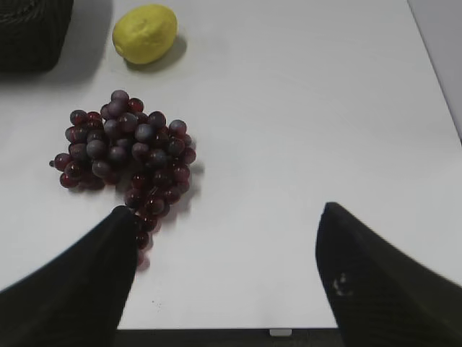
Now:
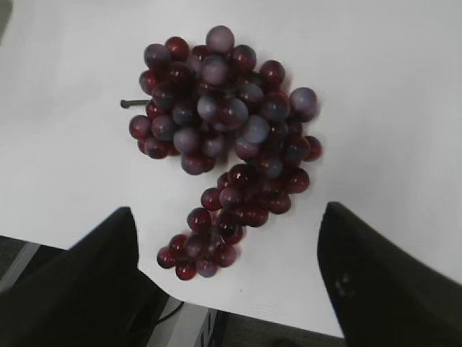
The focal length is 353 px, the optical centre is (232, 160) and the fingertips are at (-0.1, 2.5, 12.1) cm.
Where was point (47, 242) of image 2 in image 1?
out of view
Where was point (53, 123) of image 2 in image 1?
out of view
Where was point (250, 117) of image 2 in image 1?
[139, 124]
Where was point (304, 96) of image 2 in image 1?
[177, 123]
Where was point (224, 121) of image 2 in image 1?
[122, 130]
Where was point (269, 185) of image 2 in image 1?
[159, 173]
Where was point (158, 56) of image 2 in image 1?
[79, 115]
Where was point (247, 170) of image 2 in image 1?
[144, 172]
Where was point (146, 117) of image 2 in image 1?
[68, 154]
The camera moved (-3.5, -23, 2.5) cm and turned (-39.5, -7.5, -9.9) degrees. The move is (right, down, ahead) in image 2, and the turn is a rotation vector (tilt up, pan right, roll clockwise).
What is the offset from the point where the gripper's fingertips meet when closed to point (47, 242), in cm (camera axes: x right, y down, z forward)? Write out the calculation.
In image 1: out of view, so can't triangulate
Depth by eye: about 31.6 cm
Right of the camera: about -16.4 cm
Down from the camera: about 7.3 cm
From the fingertips = (right, down, depth) - fingertips = (-16.4, 7.3, 31.6) - (-0.1, 2.5, 12.1) = (-16.3, 4.8, 19.5) cm
Between the fingers? no
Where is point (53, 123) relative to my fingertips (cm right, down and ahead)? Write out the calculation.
In image 1: out of view, so can't triangulate
Depth by eye: about 29.4 cm
Right of the camera = (x - centre x) * depth / focal length = (53 - 232) * 29.4 / 353 = -14.9 cm
Down from the camera = (y - centre y) * depth / focal length = (123 - 160) * 29.4 / 353 = -3.1 cm
From the fingertips = (right, down, depth) - fingertips = (-14.9, -3.1, 29.4) - (-0.1, 2.5, 12.1) = (-14.8, -5.6, 17.3) cm
Between the fingers? no
